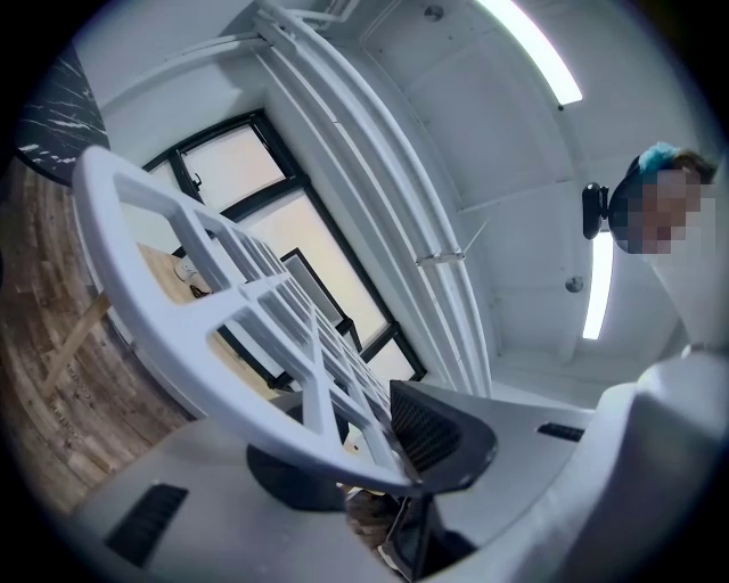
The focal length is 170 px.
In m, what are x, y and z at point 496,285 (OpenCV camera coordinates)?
(1.805, -0.125, 2.079)

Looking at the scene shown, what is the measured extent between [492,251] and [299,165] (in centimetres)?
232.1

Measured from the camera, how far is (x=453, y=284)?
1.28 metres

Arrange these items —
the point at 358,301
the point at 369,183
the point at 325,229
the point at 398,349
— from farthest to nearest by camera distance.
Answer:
1. the point at 398,349
2. the point at 358,301
3. the point at 325,229
4. the point at 369,183

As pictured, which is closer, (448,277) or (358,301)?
(448,277)

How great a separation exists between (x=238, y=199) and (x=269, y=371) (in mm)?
1245

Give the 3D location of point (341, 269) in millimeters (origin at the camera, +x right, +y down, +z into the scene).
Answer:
(-233, -224, 1526)

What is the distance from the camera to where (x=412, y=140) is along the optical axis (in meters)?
1.36

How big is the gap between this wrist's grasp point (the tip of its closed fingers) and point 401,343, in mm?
1867

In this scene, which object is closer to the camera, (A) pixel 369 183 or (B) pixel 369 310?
(A) pixel 369 183

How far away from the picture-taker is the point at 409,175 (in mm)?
875

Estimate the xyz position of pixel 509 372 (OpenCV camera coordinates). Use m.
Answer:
(2.307, 1.279, 2.164)

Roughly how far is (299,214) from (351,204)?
0.46m

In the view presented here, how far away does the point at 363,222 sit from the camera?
50.09 inches

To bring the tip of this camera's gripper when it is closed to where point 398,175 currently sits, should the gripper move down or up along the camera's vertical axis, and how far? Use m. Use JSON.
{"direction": "up", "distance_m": 0.830}

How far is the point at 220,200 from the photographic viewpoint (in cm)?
95.6

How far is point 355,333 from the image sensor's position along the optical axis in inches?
34.74

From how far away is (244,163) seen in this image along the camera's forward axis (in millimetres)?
1012

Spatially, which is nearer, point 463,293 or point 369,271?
point 463,293

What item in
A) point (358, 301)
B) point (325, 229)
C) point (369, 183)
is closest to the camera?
point (369, 183)

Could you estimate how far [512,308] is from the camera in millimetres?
2072

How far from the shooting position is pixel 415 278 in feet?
4.98

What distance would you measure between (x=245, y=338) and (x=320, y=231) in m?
1.06

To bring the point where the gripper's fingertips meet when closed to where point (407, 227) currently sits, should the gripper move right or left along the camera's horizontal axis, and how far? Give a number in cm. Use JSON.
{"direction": "right", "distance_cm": 28.0}

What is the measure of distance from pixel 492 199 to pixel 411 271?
1177 millimetres

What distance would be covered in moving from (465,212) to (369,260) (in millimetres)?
1268

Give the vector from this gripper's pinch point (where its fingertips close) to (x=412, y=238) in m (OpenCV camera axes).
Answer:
(0.327, -0.461, 1.091)
